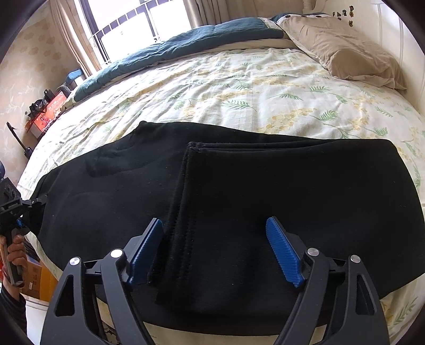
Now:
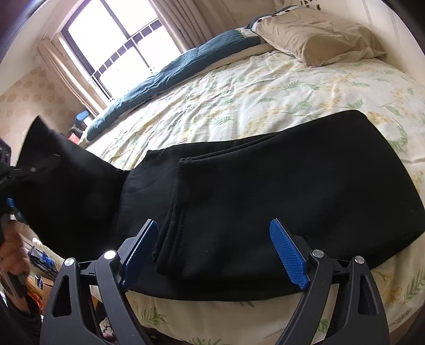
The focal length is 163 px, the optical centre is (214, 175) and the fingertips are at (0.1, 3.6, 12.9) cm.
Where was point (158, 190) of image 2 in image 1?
[151, 178]
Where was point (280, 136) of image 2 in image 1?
[321, 148]
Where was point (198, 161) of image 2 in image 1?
[216, 152]
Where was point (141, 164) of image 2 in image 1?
[129, 137]
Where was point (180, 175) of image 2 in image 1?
[192, 166]
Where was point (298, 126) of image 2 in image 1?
[338, 141]
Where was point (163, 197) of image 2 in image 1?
[158, 189]
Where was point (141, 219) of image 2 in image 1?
[125, 212]
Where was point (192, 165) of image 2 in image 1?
[209, 155]
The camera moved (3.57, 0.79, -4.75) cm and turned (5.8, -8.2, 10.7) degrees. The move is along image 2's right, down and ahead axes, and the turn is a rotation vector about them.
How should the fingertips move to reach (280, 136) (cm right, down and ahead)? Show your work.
Same point in image 1: (321, 148)
Lens distortion: too large to triangulate
Estimated depth: about 14.9 cm
Right of the camera: about 6.5 cm
Down from the camera: about -3.9 cm
Offset = (right, down, depth) - fingertips = (6.5, -3.9, 14.9) - (0.1, 3.6, 12.9) = (6.4, -7.5, 2.0) cm
Between the fingers? no
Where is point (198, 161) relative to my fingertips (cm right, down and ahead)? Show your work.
Same point in image 1: (216, 152)
Lens distortion: small
With the camera's turn undone = (216, 152) rotated by (-5.8, 8.2, -10.7) degrees = (236, 166)
Disparity in x = 236 - 198 = 38 px
Pixels from centre = 236 - 214 = 22 px
Depth = (focal length * move right - pixels from centre * move ahead) / disparity = (163 * 3.57 - 22 * (-4.75)) / 38 = (581.91 - (-104.5)) / 38 = 686.41 / 38 = 18.1 cm
Right of the camera = (x - centre x) * depth / focal length = (198 - 214) * 18.1 / 163 = -1.8 cm
Down from the camera = (y - centre y) * depth / focal length = (161 - 175) * 18.1 / 163 = -1.6 cm
Offset = (right, down, depth) - fingertips = (-1.8, -1.6, 18.1) - (0.1, 3.6, 12.9) = (-1.9, -5.2, 5.2) cm
Between the fingers? no
